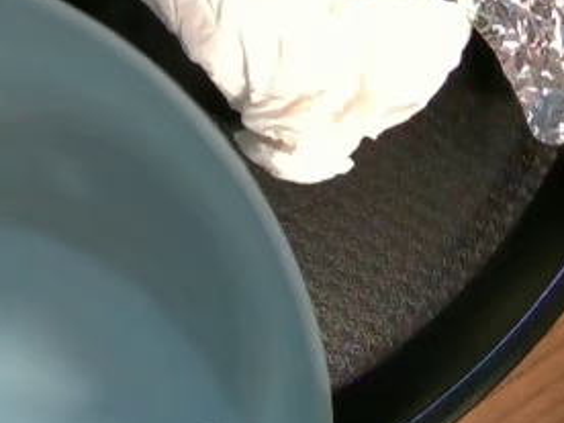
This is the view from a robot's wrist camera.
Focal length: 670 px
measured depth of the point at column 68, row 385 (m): 0.126
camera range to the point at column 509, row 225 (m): 0.189
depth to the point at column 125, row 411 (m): 0.126
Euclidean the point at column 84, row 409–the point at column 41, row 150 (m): 0.050
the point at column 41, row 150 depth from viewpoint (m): 0.115
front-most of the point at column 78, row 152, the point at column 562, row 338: point at column 78, row 152
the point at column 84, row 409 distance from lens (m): 0.127
